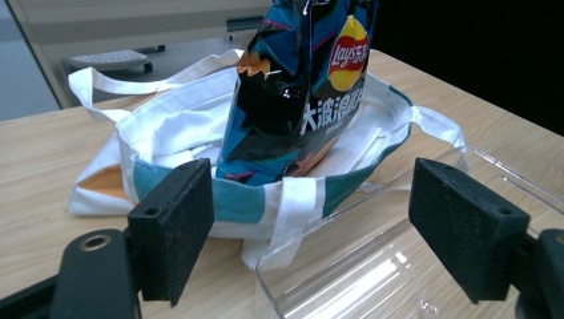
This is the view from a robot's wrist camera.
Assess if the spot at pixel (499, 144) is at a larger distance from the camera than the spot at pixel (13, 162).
Yes.
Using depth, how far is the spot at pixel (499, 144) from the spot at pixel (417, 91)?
I get 17.6 cm.
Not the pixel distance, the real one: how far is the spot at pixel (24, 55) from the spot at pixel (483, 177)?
It comes to 143.8 cm.
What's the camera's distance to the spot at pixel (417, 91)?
That's 55.5 cm.
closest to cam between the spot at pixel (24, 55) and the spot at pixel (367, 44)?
Looks like the spot at pixel (367, 44).
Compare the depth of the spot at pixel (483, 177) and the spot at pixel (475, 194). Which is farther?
I'd go with the spot at pixel (483, 177).
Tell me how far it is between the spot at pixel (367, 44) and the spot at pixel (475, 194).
My estimate is 19.4 cm.
